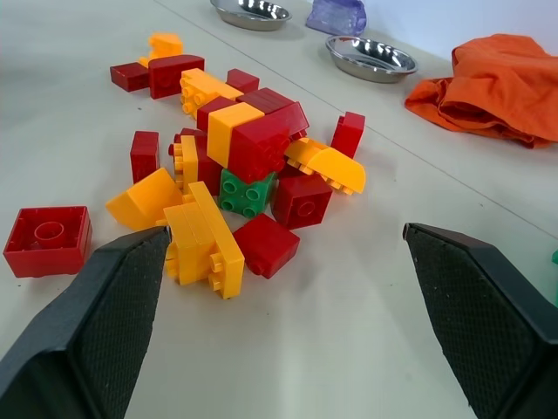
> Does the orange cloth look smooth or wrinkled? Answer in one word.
Wrinkled
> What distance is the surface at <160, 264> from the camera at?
Depth: 9.6 centimetres.
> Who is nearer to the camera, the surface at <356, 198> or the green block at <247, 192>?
The green block at <247, 192> sits closer.
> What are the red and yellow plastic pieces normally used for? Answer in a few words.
Building toy structures
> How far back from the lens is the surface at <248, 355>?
Roughly 16.2 centimetres.
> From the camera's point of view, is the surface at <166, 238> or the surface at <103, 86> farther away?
That's the surface at <103, 86>.
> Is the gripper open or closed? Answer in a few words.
It is open
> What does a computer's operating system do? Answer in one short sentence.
It manages the computer's hardware and lets other programs run.
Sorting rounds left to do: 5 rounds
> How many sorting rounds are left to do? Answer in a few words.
5 rounds
